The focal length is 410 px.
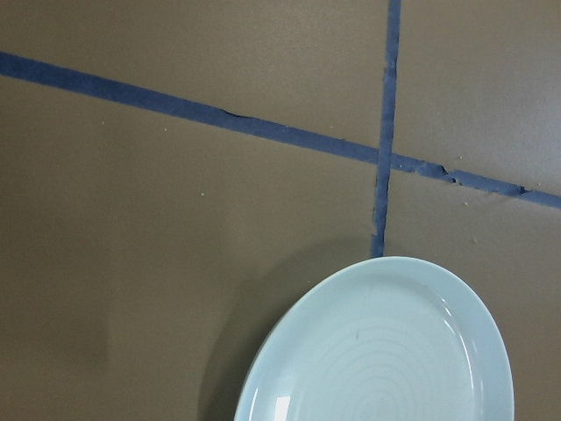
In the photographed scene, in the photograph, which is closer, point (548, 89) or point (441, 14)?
point (441, 14)

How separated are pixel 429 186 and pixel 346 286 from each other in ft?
0.310

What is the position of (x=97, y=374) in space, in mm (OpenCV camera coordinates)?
(-80, 71, 178)

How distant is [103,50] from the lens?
0.614 feet

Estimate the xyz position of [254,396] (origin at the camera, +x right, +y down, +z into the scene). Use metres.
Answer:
(-0.013, 0.088, 0.196)

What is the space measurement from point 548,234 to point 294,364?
230 mm

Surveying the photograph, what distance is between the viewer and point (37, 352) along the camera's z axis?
0.169 metres

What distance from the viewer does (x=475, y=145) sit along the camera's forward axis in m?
0.284

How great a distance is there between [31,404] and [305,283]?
13.5 cm

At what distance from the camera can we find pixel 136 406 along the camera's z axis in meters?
0.184

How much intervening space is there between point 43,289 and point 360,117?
188 mm

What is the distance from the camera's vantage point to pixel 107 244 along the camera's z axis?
0.183 metres

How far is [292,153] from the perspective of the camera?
0.225 metres

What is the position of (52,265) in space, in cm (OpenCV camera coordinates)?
(-9.8, 2.2, 17.4)

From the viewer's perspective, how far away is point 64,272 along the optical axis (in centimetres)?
17.5

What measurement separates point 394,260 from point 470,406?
0.399ft

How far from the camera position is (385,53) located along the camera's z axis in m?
0.256

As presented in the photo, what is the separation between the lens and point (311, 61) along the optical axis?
0.233 metres

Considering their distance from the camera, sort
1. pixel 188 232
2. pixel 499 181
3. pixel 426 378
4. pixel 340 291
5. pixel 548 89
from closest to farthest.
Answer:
pixel 188 232 < pixel 340 291 < pixel 426 378 < pixel 499 181 < pixel 548 89

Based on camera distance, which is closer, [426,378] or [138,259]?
[138,259]

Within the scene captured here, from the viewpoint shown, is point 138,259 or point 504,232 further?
point 504,232

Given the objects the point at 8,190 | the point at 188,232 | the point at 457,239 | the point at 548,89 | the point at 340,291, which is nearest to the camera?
the point at 8,190

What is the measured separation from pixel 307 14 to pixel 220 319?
0.577ft
